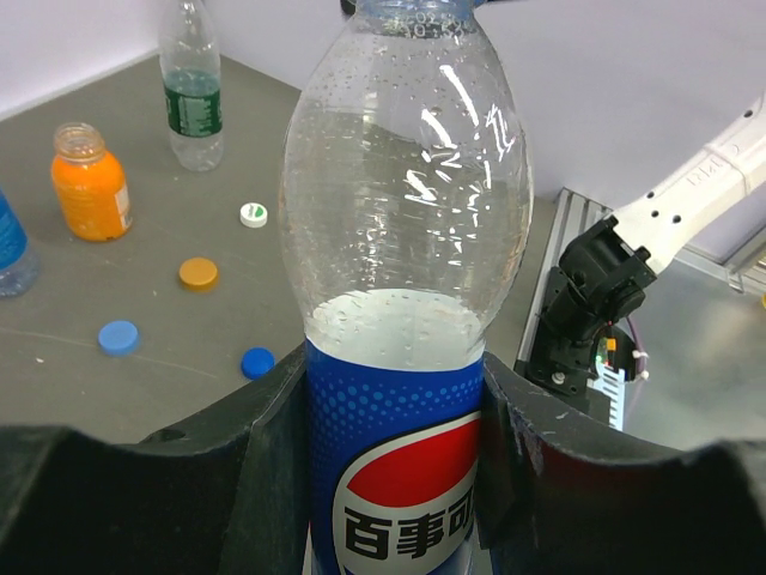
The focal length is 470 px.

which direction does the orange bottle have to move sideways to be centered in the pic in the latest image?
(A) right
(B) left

(A) right

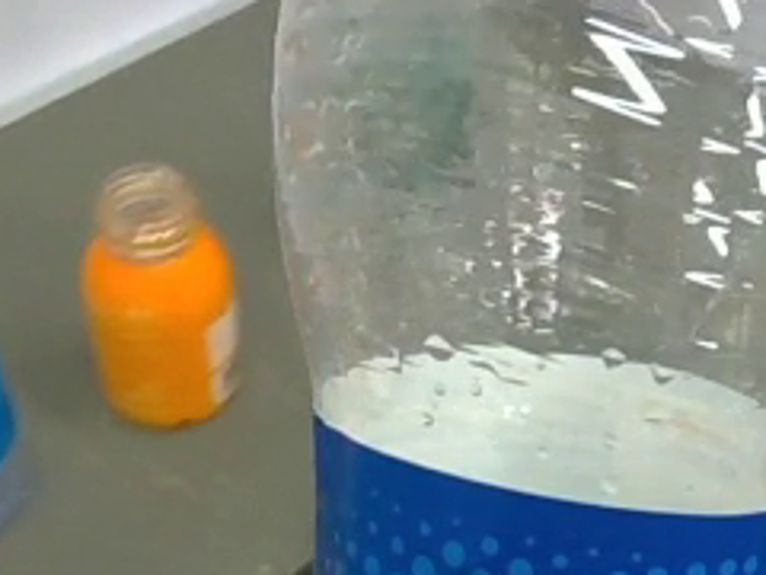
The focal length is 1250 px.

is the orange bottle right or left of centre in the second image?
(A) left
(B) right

(A) left

